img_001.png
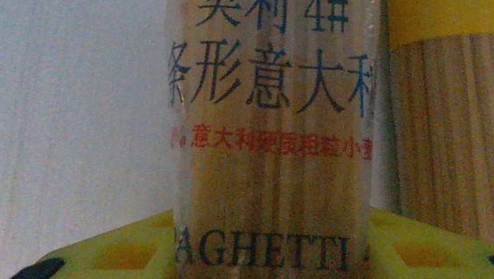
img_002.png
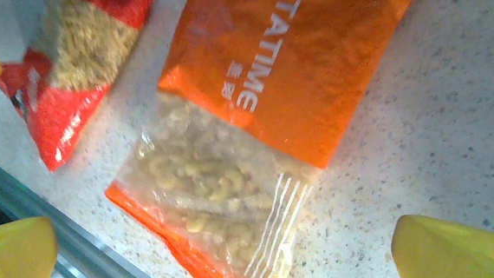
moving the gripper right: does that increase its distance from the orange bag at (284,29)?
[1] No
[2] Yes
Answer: [1] No
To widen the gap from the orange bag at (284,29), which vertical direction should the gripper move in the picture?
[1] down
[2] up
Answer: [1] down
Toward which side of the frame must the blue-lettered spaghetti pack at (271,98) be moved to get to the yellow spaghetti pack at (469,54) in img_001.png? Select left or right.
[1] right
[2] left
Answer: [1] right
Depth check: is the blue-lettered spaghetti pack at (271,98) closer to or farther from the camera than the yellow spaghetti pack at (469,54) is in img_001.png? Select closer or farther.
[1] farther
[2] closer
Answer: [2] closer
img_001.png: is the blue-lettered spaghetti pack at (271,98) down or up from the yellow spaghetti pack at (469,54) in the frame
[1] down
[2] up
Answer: [1] down
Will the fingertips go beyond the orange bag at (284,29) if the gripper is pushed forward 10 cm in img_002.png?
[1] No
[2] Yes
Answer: [1] No
